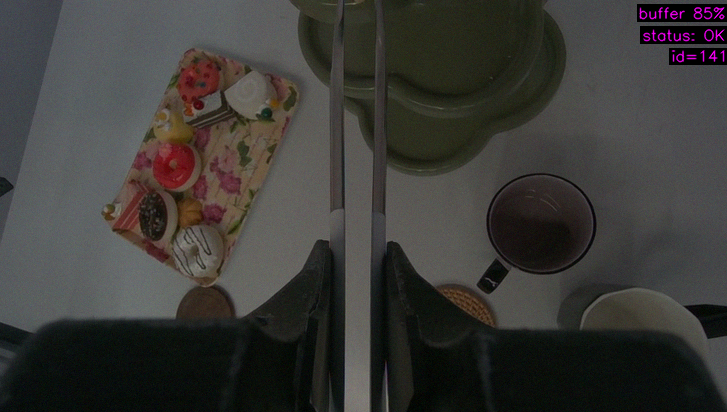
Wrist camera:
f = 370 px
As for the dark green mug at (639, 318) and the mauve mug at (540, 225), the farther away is the mauve mug.
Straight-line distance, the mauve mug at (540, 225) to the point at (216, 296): 16 in.
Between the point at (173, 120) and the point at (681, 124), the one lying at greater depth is the point at (173, 120).
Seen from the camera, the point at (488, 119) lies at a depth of 17 in.
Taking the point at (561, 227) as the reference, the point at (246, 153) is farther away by 5 in.
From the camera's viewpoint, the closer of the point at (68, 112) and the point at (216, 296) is the point at (216, 296).
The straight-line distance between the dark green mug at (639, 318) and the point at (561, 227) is 4 in.
